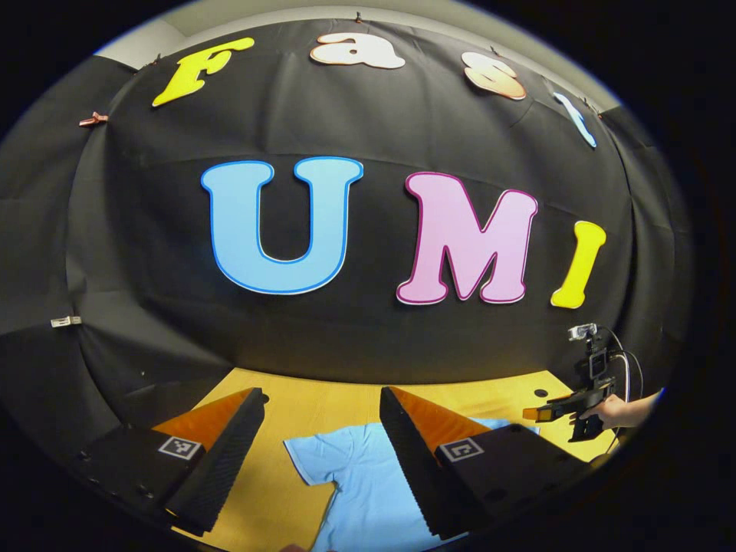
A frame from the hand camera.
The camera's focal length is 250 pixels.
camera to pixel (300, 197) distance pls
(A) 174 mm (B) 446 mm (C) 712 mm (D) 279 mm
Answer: (B)
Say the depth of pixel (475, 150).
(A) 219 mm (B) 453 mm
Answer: (B)
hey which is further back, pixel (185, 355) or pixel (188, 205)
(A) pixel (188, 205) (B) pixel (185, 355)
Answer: (B)
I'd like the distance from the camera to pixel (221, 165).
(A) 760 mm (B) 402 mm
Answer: (B)
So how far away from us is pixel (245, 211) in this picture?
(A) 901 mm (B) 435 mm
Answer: (B)
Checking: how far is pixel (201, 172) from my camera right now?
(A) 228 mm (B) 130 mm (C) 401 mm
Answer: (C)
